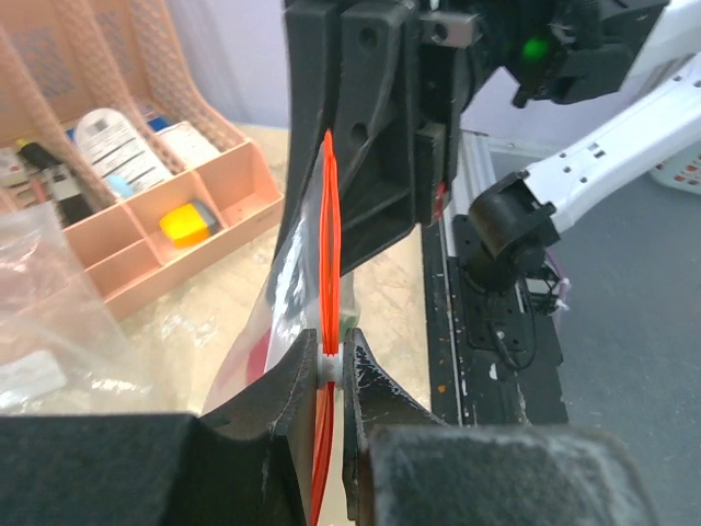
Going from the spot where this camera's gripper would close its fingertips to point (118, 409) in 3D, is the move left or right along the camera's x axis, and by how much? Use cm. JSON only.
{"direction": "left", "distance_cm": 19.9}

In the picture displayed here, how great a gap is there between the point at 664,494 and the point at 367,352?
0.47 metres

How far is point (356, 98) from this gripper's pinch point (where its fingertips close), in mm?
89

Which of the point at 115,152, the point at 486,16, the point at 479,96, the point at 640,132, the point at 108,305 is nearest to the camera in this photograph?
the point at 486,16

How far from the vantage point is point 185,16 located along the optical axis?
581 millimetres

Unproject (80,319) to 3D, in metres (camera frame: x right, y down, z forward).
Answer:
(-0.231, 0.044, 0.354)

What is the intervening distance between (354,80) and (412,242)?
421 mm

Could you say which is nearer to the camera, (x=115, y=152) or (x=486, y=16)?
(x=486, y=16)

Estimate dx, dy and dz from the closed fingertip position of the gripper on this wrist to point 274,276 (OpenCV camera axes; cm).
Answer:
(-2.6, -2.1, 2.9)

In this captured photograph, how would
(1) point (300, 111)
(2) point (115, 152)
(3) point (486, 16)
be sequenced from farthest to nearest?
(2) point (115, 152) > (3) point (486, 16) > (1) point (300, 111)

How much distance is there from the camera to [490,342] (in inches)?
19.21

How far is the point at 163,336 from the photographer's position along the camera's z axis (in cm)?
44.7

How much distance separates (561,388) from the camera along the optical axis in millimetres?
468

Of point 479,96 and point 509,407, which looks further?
point 479,96

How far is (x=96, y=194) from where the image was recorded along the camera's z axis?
1.586 feet

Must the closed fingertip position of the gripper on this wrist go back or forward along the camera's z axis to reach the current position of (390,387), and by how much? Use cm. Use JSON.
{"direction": "back", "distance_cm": 5.5}

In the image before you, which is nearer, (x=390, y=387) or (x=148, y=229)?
(x=390, y=387)

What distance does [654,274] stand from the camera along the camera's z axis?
0.58 meters

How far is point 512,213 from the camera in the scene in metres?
0.42

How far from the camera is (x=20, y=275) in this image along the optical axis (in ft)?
1.01

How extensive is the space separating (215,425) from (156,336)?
0.42 metres

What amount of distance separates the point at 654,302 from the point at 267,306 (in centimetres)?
57.4

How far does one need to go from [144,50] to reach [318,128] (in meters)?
0.54

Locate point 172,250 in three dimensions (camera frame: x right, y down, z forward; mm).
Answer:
(-206, -18, 477)

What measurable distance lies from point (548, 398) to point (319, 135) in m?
0.41

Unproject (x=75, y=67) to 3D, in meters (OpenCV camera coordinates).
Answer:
(-0.365, -0.259, 0.547)

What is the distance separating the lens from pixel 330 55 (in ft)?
0.53
